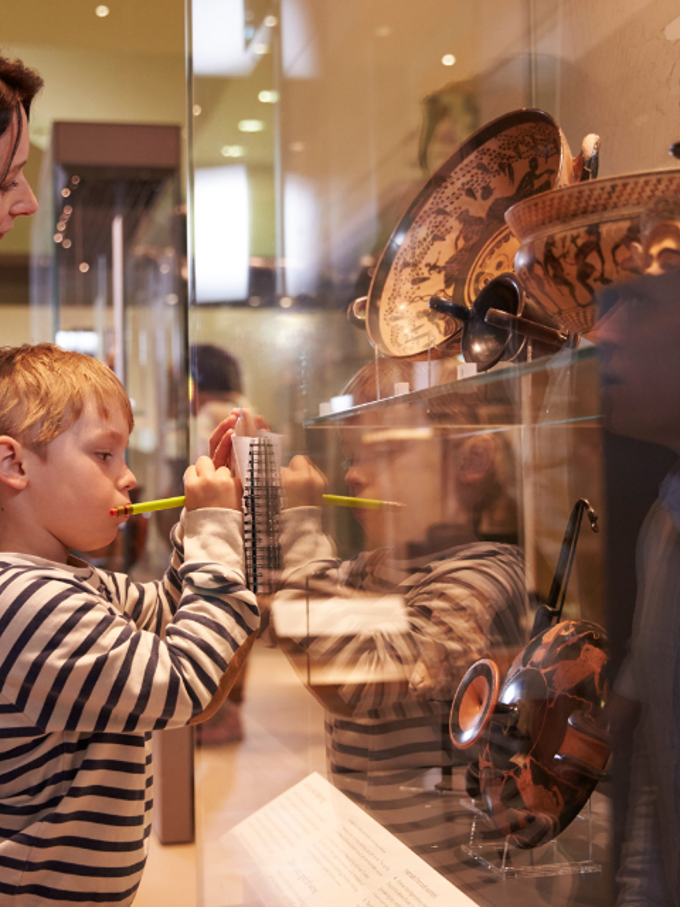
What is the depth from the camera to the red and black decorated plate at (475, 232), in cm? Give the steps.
Edge pixels: (549, 114), (379, 350)
Actual size across the line of sight: about 31.4 cm
Size in the image = sqrt((549 - 379)^2 + (350 - 114)^2) = 291 px
Focal length: about 870 px
Distance = focal length * actual size / size in the image = 870 * 31.4 / 291 = 93.9 cm
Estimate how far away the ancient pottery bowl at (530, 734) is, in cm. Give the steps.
Edge pixels: (534, 637), (534, 847)
Actual size across the line of sight: about 16.0 cm
Size in the image = 847 - 637 = 210 px
Distance = focal length * actual size / size in the image = 870 * 16.0 / 210 = 66.3 cm
